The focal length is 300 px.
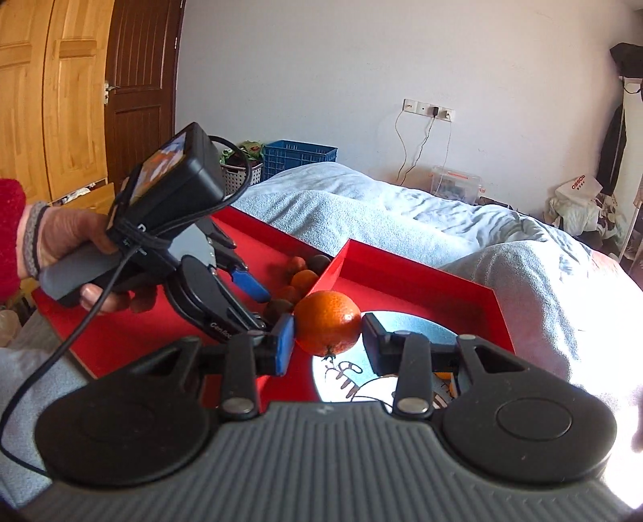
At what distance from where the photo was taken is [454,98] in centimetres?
171.1

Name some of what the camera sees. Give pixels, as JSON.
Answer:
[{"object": "blue cartoon plate", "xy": [408, 325]}, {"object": "laundry basket", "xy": [237, 177]}, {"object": "blue crate", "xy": [299, 159]}]

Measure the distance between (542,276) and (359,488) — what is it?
0.479 m

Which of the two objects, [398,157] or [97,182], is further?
[398,157]

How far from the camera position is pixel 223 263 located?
28.2cm

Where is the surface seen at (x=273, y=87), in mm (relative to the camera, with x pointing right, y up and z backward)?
(-396, 1237, -2014)

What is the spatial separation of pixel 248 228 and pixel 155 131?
2.412m

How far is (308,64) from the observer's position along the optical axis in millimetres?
1865

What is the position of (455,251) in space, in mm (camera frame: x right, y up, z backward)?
(309, -3, -662)

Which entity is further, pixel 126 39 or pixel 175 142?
pixel 126 39

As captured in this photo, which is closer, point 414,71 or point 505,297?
point 505,297

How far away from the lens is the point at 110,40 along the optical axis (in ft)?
4.247

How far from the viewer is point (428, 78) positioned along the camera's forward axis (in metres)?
1.701

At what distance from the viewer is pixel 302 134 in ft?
6.978

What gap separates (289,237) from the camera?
46.4cm

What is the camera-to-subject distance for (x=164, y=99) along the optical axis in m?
2.139

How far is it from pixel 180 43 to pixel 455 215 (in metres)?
2.694

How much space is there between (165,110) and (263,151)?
1.204 m
